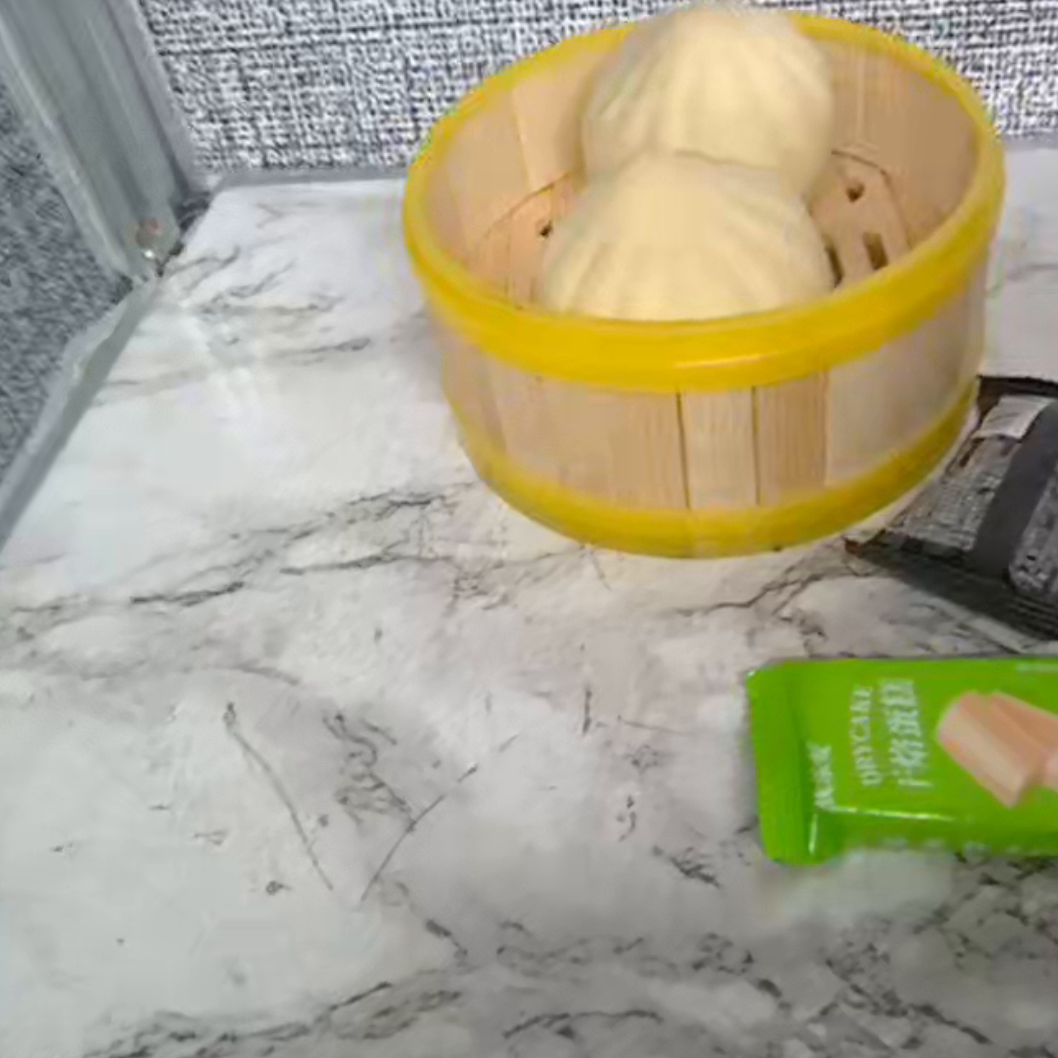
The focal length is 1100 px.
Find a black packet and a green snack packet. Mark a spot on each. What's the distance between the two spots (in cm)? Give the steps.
Black packet: pixel (1025, 503), depth ~ 25.7 cm
Green snack packet: pixel (952, 769), depth ~ 22.3 cm
Gap in the image plane ~ 5.9 cm
Depth gap = 25.7 - 22.3 = 3.4 cm
Distance = sqrt(gap in the image plane**2 + depth gap**2) = sqrt(5.9**2 + 3.4**2) = 6.8 cm
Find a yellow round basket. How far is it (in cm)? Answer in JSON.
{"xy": [705, 442], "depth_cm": 25.9}
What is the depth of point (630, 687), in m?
0.260
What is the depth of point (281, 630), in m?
0.279
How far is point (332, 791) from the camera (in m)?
0.248
